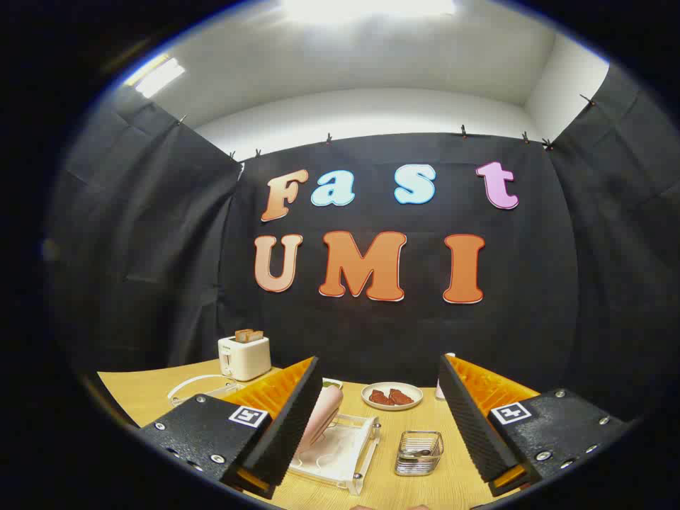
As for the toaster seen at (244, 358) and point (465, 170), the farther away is point (465, 170).
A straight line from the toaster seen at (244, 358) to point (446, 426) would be 61.7 cm long.
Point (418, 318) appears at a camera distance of 76.8 cm.
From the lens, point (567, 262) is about 60.2 cm away.
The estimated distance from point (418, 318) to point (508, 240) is 50.2 cm.
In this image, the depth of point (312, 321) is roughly 90.2 cm.
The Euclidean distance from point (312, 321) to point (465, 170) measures 101.3 cm.
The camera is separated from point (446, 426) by 35.5 cm.
